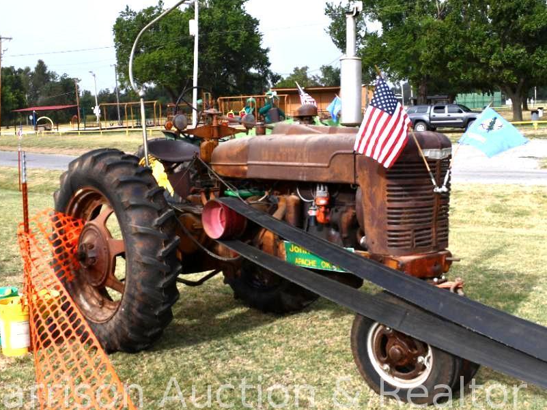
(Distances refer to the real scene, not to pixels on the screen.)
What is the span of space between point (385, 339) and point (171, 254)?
1493 mm

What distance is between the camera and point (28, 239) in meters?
5.06

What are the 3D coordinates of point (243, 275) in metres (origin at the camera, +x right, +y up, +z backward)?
(-0.26, -0.62, -5.79)

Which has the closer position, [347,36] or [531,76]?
[347,36]

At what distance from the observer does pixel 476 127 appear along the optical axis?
437 centimetres

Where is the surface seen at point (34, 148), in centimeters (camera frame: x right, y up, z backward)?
(-1118, 265, -3126)

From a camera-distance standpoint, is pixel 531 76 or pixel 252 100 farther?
pixel 531 76

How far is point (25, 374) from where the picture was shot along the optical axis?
14.2 feet

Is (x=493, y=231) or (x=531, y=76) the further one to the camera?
(x=531, y=76)

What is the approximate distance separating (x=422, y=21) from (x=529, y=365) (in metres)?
42.8

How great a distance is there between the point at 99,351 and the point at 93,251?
4.66 feet

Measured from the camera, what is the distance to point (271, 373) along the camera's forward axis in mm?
4308

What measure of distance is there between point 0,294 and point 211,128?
2123mm

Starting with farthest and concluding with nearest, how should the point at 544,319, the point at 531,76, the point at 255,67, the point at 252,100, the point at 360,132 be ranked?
1. the point at 255,67
2. the point at 531,76
3. the point at 252,100
4. the point at 544,319
5. the point at 360,132

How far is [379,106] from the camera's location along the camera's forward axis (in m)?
3.75

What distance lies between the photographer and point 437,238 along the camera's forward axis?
4.08 m

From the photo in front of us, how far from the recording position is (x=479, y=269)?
7.15 m

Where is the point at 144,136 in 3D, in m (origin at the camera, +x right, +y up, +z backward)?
(-0.98, 0.52, -5.04)

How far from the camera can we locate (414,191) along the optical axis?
13.0 ft

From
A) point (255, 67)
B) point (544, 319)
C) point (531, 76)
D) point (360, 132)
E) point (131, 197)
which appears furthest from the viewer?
point (255, 67)

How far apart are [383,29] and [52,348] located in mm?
47655

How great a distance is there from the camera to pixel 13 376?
429 cm

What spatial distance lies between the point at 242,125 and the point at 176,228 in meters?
1.17
